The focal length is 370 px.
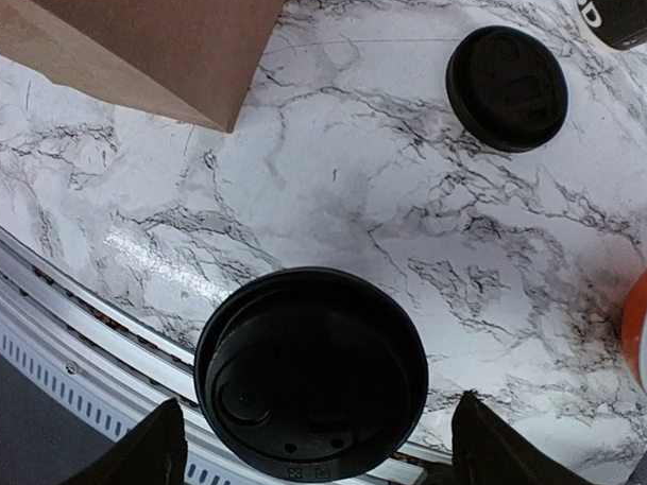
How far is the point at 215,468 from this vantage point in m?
0.25

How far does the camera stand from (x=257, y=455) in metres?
0.12

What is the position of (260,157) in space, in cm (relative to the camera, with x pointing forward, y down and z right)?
(23.1, -5.5, -4.1)

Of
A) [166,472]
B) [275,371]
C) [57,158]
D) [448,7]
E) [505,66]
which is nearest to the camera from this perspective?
[166,472]

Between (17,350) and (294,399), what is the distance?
32.0 cm

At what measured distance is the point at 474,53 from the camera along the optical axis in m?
0.20

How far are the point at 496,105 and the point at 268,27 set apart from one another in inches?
6.17

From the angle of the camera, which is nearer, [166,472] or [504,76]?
[166,472]

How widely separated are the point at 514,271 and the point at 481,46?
0.15 m

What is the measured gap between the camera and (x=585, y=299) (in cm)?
22.6

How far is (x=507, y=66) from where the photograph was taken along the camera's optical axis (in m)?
0.20

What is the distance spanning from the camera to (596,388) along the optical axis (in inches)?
9.03

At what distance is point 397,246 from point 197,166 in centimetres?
14.3

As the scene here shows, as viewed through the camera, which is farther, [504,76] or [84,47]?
[504,76]

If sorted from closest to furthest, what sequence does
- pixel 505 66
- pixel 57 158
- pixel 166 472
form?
pixel 166 472
pixel 505 66
pixel 57 158

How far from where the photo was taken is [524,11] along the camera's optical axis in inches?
8.41

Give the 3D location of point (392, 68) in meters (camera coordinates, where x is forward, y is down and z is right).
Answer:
(0.223, -0.116, 0.047)

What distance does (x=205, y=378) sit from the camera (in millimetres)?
121

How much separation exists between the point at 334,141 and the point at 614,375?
29.7cm

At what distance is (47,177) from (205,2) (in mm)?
211

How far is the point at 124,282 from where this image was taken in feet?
0.79

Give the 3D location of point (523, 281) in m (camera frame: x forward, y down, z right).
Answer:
(0.228, 0.027, 0.138)

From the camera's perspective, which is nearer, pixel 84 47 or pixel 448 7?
pixel 84 47
